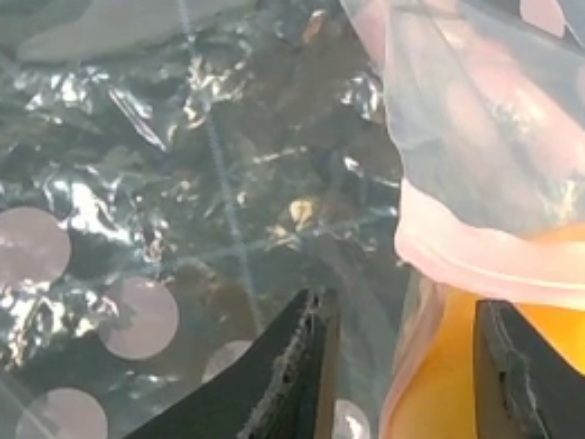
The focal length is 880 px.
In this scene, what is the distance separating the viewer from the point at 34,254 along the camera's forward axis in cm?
28.4

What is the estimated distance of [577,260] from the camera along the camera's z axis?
14.3cm

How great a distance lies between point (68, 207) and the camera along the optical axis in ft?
0.949

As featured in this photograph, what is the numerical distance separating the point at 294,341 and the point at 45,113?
0.633ft

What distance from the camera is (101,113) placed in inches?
11.69

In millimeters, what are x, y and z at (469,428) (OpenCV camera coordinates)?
(32, 37, 154)

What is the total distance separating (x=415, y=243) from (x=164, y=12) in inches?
7.56

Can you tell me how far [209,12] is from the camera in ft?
1.032

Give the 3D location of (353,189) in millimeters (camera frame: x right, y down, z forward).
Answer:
(23, -11, 323)

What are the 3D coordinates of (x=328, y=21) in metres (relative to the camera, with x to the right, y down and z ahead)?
(0.014, -0.074, 0.329)

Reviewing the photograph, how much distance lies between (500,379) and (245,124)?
21.3 cm

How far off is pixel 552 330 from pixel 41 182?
190 millimetres

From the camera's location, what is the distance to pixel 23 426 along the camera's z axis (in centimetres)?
27.5

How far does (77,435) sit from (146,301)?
0.046m

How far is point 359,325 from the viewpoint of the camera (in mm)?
316

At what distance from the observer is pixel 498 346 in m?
0.119

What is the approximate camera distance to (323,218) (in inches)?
12.49
